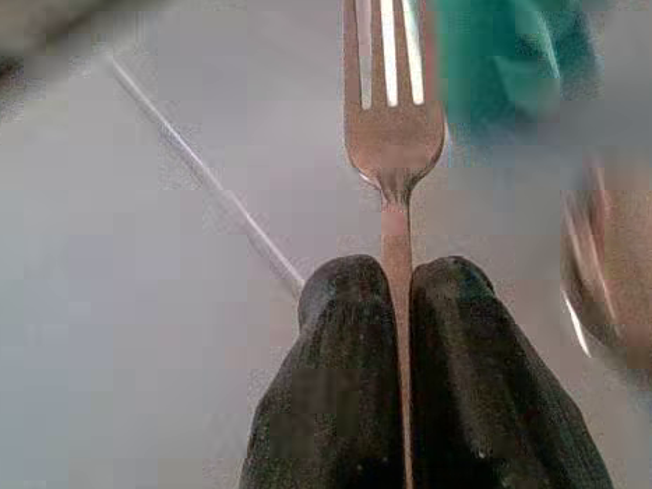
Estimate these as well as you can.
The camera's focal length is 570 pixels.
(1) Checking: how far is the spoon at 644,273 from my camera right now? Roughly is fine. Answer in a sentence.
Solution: I'd estimate 6 inches.
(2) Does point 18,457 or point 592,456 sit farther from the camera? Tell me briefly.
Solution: Probably point 18,457.
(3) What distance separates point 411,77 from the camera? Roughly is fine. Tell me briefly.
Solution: Maybe 5 inches.
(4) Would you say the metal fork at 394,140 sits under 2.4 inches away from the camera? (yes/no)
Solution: No.
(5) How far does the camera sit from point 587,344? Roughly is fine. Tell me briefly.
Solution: Looks like 6 inches.
